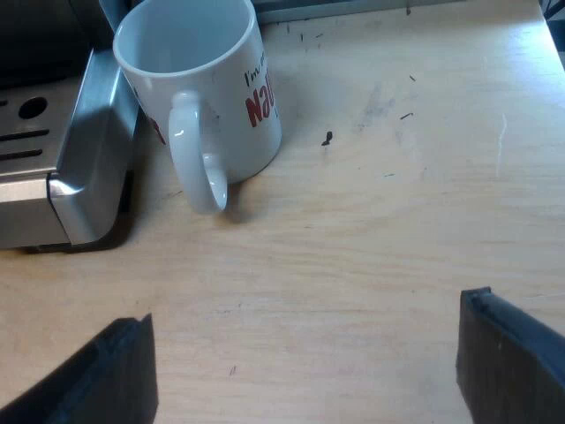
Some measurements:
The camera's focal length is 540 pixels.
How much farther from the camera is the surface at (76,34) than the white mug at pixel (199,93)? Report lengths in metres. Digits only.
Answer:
0.076
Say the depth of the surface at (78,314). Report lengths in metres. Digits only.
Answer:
0.319
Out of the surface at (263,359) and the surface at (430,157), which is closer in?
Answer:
surface at (263,359)
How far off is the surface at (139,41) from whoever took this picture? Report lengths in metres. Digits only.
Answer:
0.320
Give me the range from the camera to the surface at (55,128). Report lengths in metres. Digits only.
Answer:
0.325
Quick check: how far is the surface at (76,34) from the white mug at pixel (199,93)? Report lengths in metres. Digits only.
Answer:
0.134
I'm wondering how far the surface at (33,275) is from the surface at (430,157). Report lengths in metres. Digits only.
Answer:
0.261
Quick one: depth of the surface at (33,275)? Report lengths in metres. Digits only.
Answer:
0.340
